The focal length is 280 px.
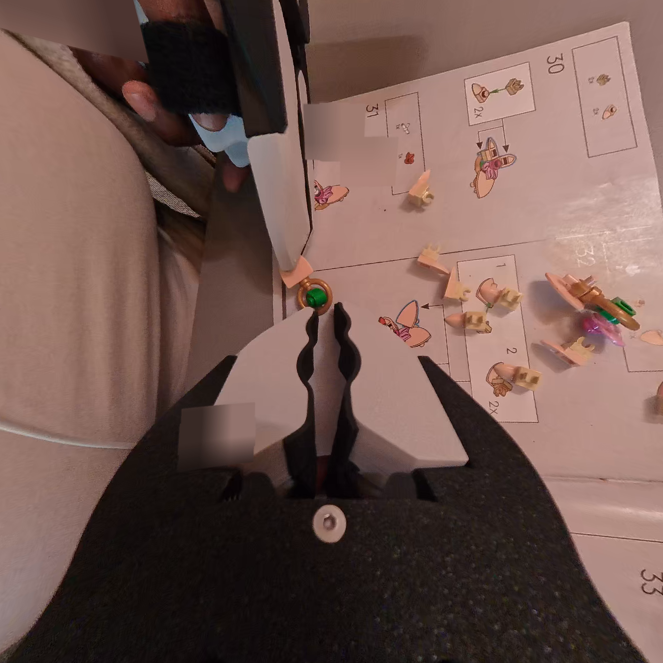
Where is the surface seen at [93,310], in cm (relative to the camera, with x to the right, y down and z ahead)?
(-9.7, -0.8, 11.3)

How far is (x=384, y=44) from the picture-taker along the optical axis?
15.6 cm

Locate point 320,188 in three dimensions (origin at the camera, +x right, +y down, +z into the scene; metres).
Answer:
(-0.006, -0.081, 0.156)

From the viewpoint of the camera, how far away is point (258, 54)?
85 mm

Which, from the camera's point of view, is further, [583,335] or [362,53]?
[362,53]

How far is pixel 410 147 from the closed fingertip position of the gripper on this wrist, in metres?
0.096

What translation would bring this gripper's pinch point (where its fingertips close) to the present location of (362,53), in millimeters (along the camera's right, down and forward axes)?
(19, -149, 16)

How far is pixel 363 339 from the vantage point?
103 mm

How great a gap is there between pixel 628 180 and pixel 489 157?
2.25 inches

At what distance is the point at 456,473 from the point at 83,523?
13.7cm

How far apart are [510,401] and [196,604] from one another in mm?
128

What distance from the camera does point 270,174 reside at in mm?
106

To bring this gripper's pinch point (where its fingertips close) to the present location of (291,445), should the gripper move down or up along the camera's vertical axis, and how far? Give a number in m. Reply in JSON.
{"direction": "down", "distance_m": 0.038}

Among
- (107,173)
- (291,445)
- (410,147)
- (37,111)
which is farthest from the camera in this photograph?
(410,147)

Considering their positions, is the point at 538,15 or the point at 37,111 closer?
the point at 37,111

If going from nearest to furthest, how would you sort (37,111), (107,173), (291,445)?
(291,445)
(37,111)
(107,173)

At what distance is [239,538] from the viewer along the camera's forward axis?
4.7 cm

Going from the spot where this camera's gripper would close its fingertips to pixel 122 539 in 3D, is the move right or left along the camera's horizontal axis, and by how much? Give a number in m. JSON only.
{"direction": "left", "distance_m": 0.036}

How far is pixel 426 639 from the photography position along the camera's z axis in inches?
1.49

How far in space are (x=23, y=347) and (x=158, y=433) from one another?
2.65 inches

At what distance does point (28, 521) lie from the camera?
90 mm

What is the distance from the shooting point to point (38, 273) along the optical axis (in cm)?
9.7

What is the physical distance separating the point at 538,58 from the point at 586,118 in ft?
0.129

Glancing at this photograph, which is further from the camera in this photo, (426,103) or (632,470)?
(426,103)

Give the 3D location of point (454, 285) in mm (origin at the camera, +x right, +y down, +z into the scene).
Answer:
(56, -21, 127)

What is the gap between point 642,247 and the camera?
116 millimetres

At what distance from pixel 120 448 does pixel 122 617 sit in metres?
0.100
